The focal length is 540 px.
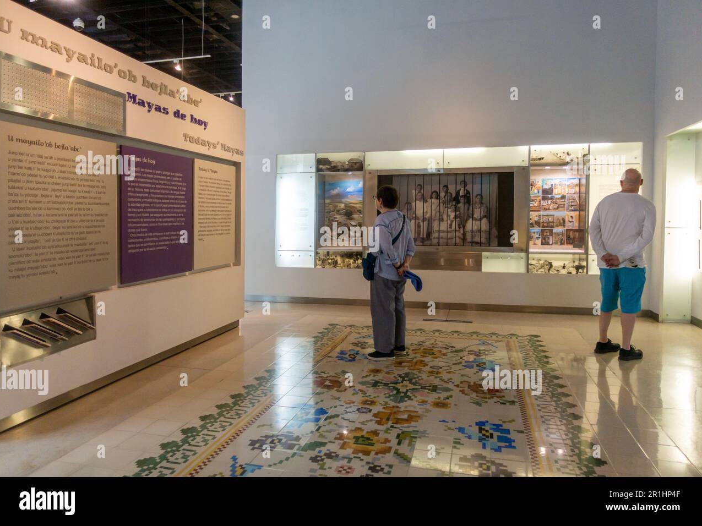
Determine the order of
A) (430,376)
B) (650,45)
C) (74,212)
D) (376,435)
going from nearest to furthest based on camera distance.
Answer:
(376,435)
(74,212)
(430,376)
(650,45)

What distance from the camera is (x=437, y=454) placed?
138 inches

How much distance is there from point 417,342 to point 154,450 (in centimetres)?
385

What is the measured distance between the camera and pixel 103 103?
4780mm

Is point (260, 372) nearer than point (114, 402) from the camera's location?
No

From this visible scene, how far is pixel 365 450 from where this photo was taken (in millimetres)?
3545

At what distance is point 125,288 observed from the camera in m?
5.17

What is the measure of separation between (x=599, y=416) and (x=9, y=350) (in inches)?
177

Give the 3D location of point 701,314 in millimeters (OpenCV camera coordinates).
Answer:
(4901, 721, 7602)

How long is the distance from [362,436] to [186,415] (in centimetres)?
143

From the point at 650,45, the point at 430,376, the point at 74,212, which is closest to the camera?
the point at 74,212

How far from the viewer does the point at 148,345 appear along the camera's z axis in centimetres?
553

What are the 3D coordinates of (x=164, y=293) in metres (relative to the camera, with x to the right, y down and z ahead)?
(-1.99, 0.33, 5.78)

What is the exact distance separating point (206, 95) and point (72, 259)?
291 cm

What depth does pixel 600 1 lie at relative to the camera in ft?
28.1

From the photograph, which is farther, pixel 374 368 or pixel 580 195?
pixel 580 195

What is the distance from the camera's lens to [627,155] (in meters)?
8.76

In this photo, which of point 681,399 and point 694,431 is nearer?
point 694,431

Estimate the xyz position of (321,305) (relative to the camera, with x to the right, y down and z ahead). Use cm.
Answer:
(-54, 78, 999)

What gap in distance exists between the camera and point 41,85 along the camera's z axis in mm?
4084

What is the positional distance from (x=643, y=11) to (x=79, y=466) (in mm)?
9505

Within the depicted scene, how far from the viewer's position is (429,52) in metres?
9.27
